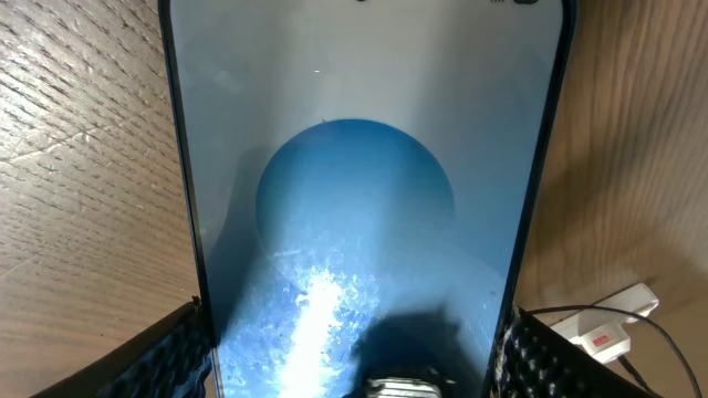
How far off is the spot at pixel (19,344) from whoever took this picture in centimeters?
15.9 cm
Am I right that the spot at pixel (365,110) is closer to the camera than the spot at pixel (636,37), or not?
yes
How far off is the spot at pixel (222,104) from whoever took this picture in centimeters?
7.2 cm
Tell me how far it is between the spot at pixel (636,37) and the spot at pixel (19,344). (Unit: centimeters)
28.5 cm
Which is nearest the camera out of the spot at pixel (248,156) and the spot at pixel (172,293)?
the spot at pixel (248,156)
